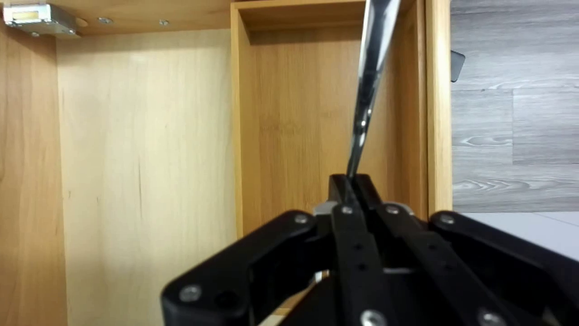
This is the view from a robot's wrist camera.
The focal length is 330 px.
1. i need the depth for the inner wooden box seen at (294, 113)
0.317 metres.
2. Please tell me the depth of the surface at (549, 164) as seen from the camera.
1.033 metres.
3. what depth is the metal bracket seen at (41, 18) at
0.271 metres.
